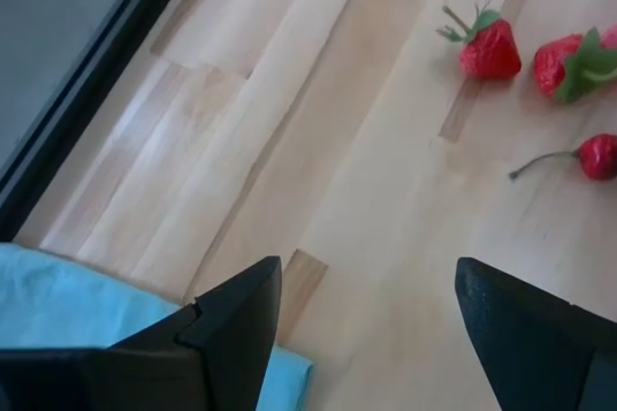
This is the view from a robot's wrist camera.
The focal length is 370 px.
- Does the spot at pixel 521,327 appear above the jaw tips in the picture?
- No.
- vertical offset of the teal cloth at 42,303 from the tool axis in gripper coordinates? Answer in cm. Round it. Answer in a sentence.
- The gripper should go 8 centimeters down.
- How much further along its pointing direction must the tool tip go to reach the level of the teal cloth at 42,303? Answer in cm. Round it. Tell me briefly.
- 10 centimeters along the approach axis.
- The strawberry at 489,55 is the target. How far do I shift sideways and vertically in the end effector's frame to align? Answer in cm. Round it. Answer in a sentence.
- Go 7 centimeters to the right and 6 centimeters up.
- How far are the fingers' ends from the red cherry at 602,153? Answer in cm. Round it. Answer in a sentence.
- That's about 15 centimeters.
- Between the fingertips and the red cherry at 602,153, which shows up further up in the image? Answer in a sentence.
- The red cherry at 602,153 is further up in the image.
